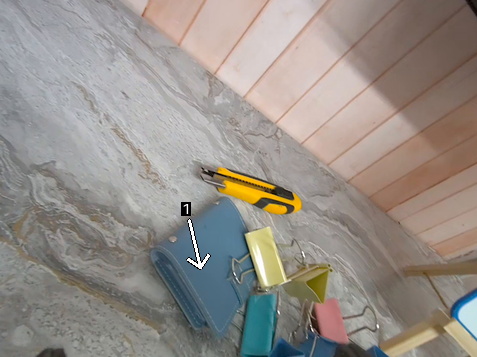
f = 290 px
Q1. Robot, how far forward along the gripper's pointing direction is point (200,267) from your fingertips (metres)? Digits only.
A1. 0.112

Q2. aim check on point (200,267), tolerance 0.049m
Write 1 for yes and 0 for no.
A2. 0

